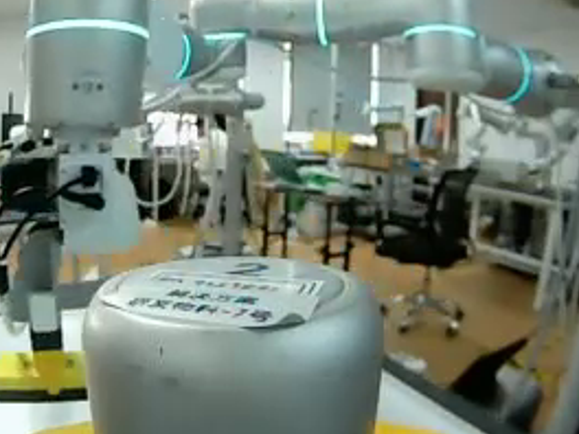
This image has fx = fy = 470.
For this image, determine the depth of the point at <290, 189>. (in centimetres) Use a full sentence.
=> The estimated depth of the point at <290, 189> from the camera is 259.0 centimetres.
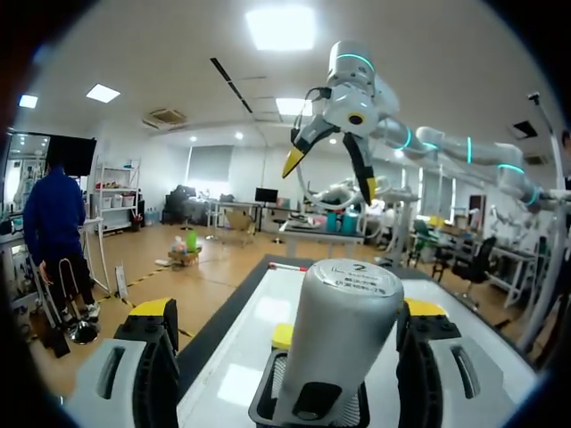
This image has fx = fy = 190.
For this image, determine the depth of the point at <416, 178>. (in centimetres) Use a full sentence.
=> The estimated depth of the point at <416, 178> from the camera is 424.9 centimetres.
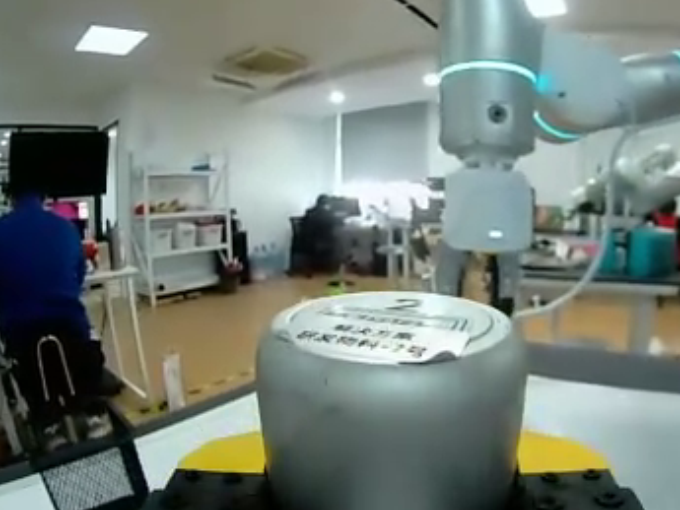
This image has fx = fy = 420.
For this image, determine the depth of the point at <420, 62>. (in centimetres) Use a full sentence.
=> The estimated depth of the point at <420, 62> from the camera is 401.7 centimetres.
